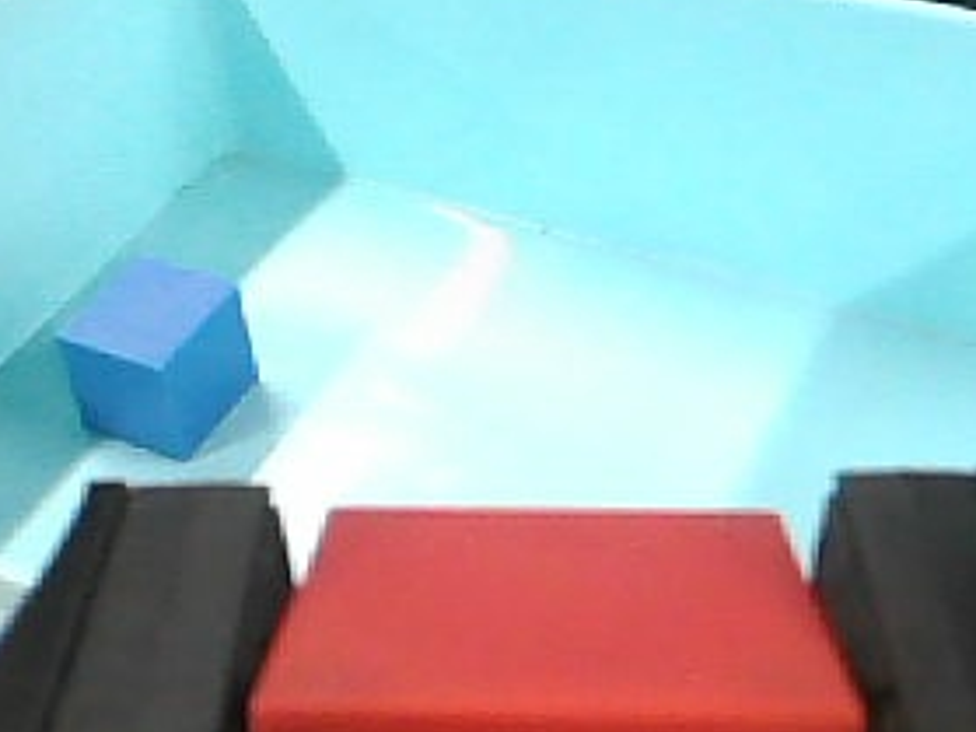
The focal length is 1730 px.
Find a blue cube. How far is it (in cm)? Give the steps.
Pixel: (162, 369)
Opposite edges: (97, 428), (222, 281)
Apparent size = √((222 - 97)² + (428 - 281)²) = 193 px
True size ≈ 5.0 cm
Depth = focal length × true size / apparent size = 1730 × 5.0 / 193 = 44.8 cm
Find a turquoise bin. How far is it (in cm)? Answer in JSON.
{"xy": [589, 222], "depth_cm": 51.4}
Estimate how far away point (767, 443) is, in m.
0.45
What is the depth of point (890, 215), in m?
0.46
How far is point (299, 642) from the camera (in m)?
0.10
